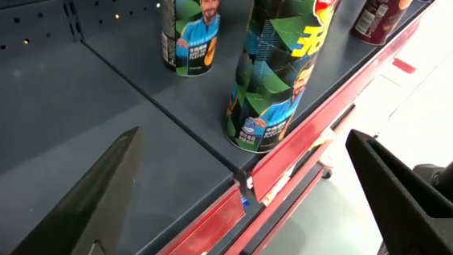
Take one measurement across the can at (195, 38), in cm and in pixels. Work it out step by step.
Physical size: about 6.5 cm
Endpoints: (162, 38), (216, 38)
Size in the image = 216 - 162 = 54 px
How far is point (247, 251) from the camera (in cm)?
101.4
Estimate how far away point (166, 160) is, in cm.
25.6
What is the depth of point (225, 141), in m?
0.281
